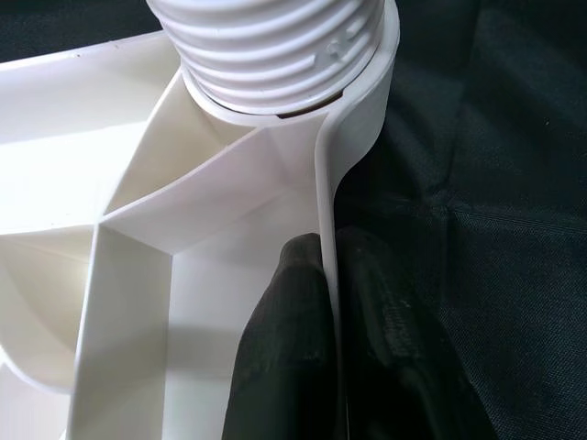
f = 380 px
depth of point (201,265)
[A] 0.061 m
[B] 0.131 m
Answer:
B
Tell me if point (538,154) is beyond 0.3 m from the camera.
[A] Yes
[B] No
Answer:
B
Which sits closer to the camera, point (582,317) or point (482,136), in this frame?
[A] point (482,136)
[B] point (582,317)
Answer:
B
